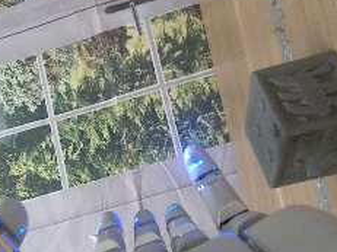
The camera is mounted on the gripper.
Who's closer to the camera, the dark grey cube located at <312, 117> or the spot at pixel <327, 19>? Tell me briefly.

Closer: the dark grey cube located at <312, 117>

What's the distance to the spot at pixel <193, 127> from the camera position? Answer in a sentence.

Its depth is about 0.55m.

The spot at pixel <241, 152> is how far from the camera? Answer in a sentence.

The depth is 0.48m.

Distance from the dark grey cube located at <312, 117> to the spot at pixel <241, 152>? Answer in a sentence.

It's about 0.29m.

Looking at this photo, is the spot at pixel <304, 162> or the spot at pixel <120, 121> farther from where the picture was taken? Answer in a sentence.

The more distant is the spot at pixel <120, 121>.

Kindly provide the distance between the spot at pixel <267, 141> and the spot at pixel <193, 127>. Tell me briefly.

Best guess: 0.33m.

